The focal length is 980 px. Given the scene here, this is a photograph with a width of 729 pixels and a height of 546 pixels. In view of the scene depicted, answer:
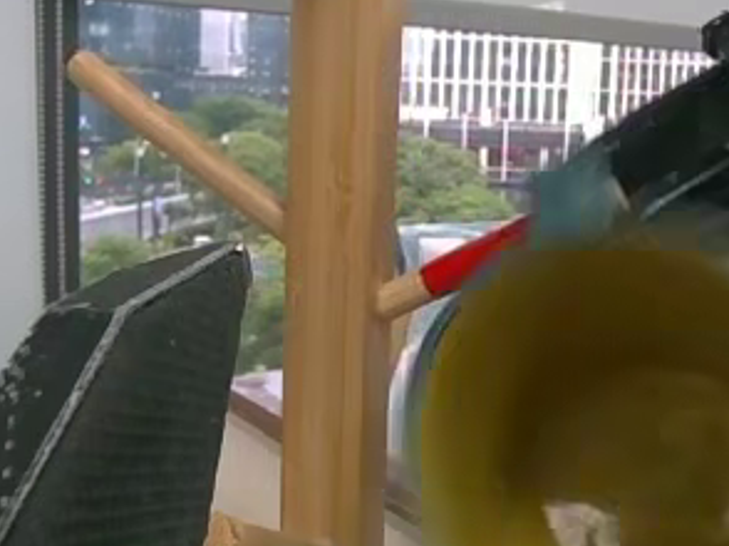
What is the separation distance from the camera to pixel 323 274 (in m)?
0.24

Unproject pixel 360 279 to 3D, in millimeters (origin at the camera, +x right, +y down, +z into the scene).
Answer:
(0, 1, 238)

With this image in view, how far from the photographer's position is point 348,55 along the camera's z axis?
22.5 cm

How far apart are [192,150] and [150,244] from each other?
0.45 meters

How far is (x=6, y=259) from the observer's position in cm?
66.4

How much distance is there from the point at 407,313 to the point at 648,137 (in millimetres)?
74

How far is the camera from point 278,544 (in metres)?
0.23

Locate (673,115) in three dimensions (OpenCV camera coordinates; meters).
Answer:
(0.072, -0.037, 0.220)

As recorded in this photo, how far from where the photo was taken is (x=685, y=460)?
181 mm

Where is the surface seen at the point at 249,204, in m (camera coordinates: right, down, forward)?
(-0.027, -0.017, 0.244)

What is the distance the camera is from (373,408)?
0.25 metres

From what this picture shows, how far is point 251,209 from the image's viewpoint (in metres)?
0.24

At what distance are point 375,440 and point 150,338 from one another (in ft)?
0.57

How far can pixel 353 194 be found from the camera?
0.763ft

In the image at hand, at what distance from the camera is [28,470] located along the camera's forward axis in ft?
0.22
